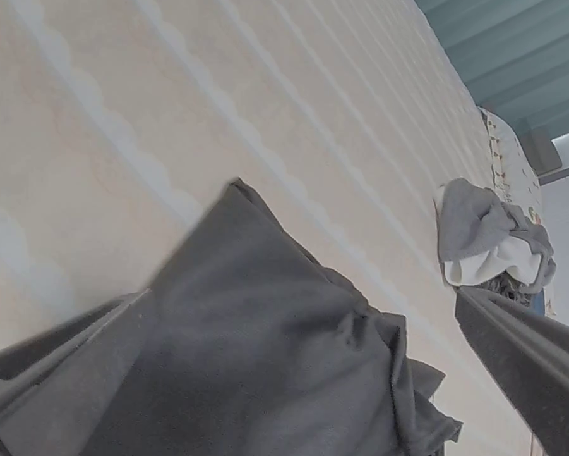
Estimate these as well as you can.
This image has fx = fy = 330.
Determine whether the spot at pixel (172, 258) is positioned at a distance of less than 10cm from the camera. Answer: Nope.
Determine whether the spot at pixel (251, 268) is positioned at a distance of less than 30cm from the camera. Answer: Yep.
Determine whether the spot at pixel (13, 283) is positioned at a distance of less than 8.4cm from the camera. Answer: Nope.
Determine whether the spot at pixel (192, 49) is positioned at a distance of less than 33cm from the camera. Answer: Yep.
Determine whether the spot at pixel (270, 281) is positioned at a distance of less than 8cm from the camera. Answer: Nope.
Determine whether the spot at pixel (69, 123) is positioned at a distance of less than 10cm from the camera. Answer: Nope.
